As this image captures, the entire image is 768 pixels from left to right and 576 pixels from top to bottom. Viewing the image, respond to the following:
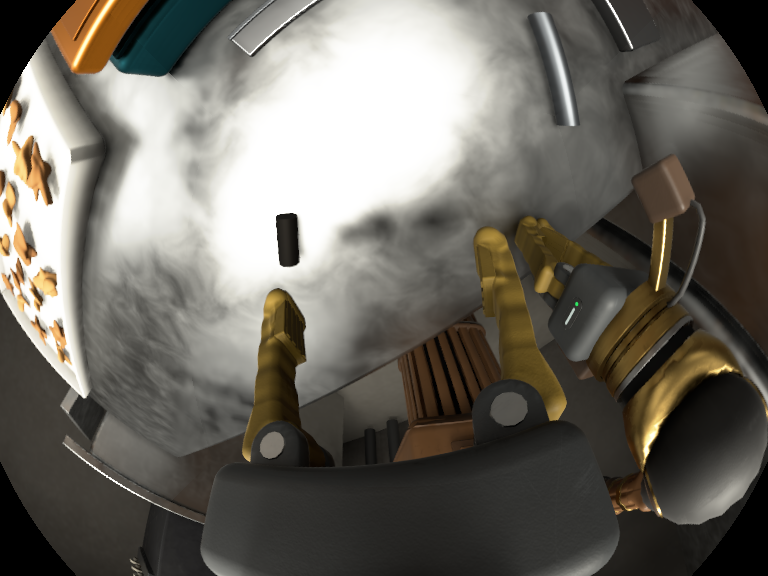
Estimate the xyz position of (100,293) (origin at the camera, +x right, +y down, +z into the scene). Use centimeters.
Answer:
(-41.6, 0.8, 20.3)

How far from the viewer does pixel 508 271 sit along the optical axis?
9.4 centimetres

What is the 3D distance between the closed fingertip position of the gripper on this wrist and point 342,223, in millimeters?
81

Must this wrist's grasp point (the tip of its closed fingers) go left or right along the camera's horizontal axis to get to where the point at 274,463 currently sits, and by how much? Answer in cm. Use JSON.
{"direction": "left", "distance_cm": 2.9}

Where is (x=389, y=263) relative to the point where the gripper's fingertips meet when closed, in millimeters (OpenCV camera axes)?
(6, -16, 81)

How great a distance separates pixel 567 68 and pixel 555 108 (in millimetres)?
39

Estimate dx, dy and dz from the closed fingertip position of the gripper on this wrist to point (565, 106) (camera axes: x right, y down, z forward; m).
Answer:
(0.143, -0.137, -0.010)

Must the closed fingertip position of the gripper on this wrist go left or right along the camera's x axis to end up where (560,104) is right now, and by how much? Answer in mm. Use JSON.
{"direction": "right", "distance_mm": 140}

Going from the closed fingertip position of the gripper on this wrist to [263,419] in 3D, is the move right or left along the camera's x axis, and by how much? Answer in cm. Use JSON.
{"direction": "left", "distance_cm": 3.9}

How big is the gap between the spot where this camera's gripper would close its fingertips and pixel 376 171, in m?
0.089

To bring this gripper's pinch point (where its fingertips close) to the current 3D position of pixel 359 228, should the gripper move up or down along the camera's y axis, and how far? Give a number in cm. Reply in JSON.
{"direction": "up", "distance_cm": 4.2}

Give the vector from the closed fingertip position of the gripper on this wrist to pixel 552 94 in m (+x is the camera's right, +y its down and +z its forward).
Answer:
(0.136, -0.150, -0.007)

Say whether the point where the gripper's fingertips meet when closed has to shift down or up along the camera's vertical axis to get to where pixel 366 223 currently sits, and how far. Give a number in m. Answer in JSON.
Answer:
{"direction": "up", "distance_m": 0.046}

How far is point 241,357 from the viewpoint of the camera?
273mm

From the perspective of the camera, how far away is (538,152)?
165mm

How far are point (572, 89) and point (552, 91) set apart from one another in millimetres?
18

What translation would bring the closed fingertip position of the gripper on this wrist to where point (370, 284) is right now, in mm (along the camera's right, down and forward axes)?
(-11, 2, 91)

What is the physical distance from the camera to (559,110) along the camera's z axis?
132 millimetres

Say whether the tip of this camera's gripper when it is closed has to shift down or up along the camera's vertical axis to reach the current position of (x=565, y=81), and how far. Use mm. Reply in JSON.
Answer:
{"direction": "up", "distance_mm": 153}

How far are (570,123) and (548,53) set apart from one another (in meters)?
0.061
